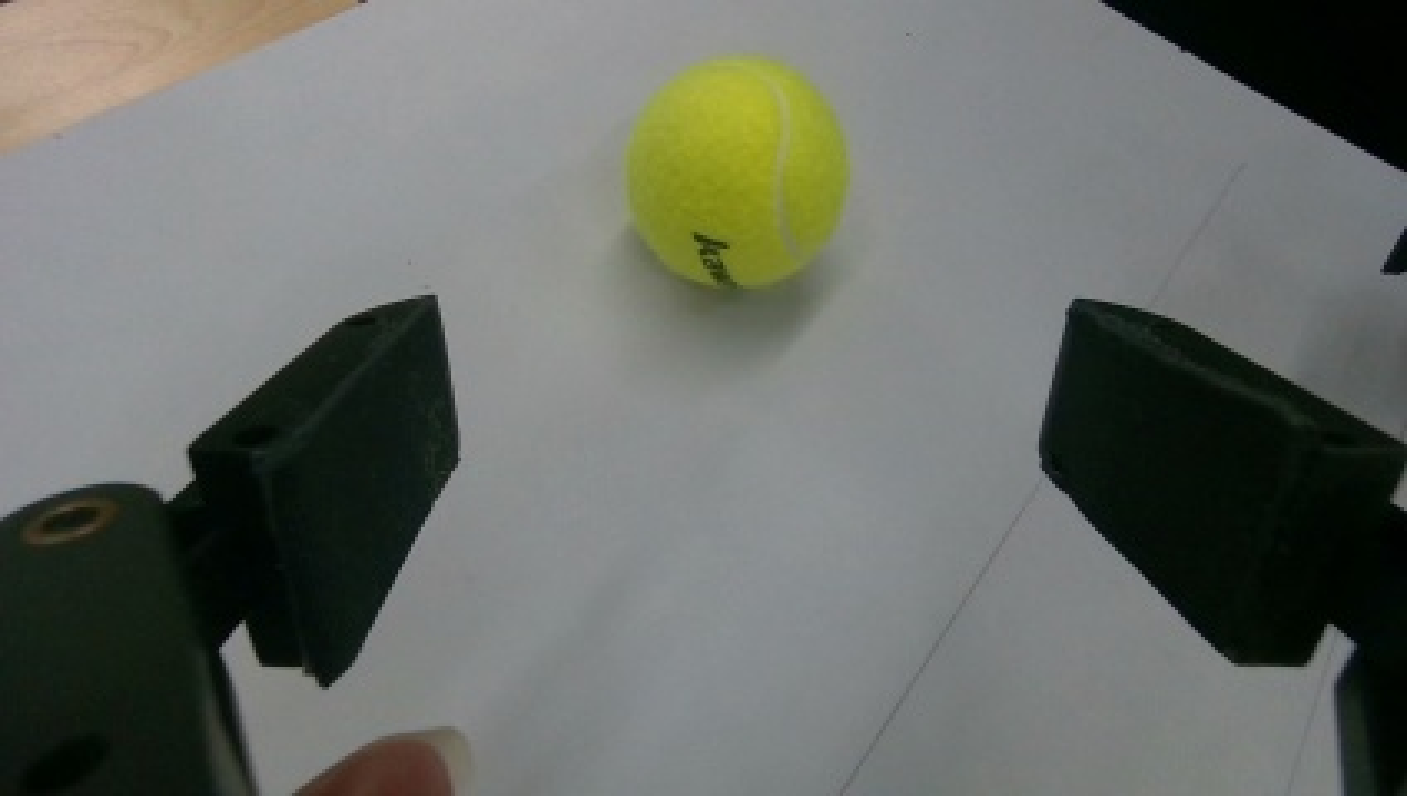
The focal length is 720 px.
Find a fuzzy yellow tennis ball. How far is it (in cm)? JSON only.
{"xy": [735, 157], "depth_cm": 18.6}
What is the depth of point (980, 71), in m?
0.32
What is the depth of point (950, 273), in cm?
25.7
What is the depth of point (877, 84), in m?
0.30
